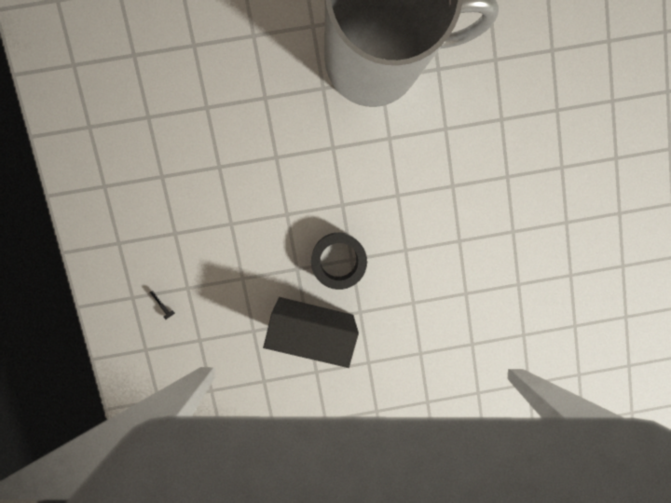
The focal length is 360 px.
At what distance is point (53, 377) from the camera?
2.000 ft

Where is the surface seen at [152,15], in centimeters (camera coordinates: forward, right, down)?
(28.5, -14.7, -18.9)

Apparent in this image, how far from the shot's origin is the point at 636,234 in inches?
12.73

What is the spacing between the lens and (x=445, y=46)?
27.4 cm

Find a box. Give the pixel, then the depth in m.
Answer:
(311,333), 0.273 m

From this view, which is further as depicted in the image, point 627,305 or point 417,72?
point 627,305

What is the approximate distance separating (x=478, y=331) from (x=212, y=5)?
360mm

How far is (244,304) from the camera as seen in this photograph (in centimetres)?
31.8

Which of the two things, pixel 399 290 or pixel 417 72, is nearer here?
pixel 417 72

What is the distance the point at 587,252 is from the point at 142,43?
42.3 cm

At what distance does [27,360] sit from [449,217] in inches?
26.52

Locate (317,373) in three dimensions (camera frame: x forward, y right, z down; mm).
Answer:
(329, -17, 113)

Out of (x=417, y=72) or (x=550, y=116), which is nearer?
(x=417, y=72)

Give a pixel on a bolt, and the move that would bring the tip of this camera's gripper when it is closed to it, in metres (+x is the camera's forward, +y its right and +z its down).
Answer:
(162, 306), offset (0.192, -0.159, 0.008)

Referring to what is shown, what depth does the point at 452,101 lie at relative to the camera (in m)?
0.302

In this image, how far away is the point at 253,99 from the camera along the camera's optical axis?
29.6 cm

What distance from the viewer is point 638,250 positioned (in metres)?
0.325

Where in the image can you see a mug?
(392,41)

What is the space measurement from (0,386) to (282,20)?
62.8cm

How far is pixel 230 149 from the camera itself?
301mm
